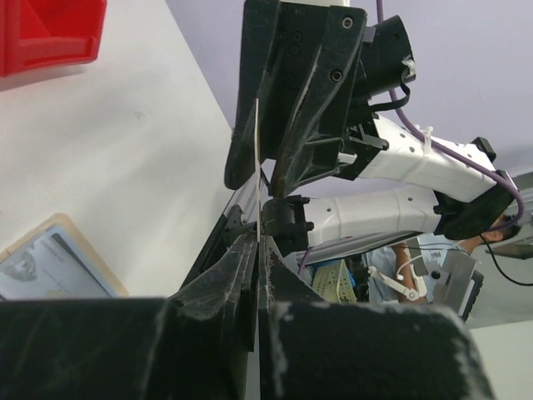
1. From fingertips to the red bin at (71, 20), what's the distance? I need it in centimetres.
34.3 cm.
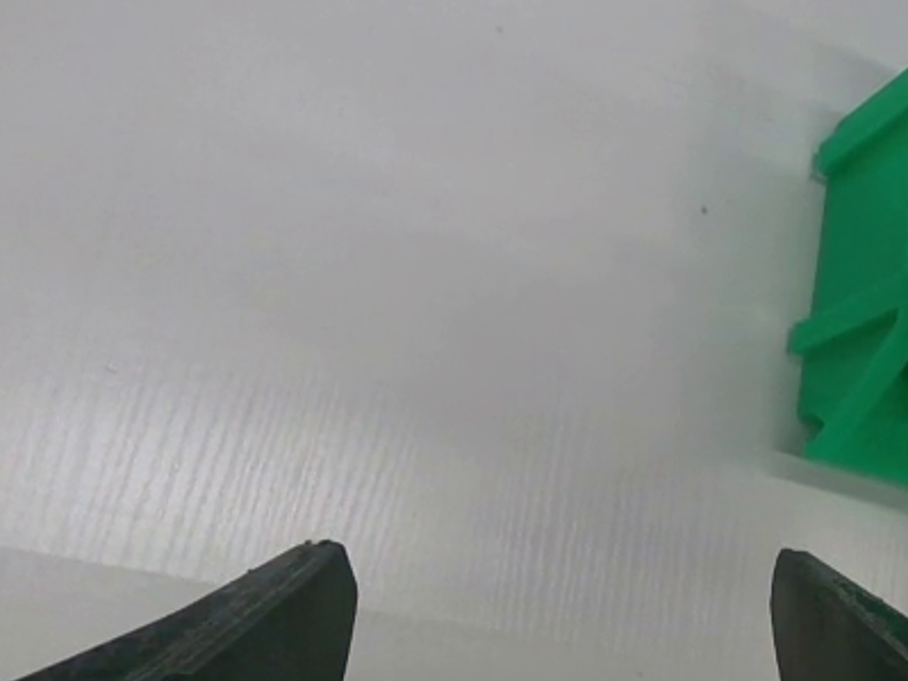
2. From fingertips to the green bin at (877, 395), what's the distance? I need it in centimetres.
21.2 cm.
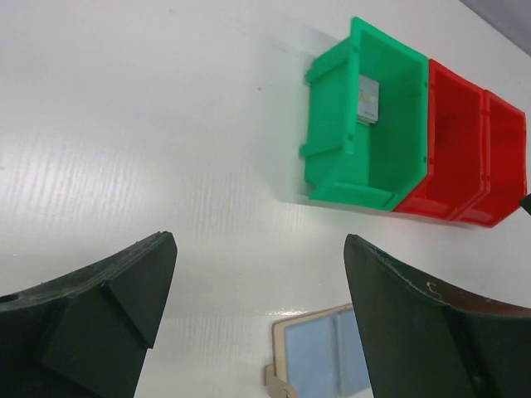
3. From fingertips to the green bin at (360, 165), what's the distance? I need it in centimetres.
29.4 cm.
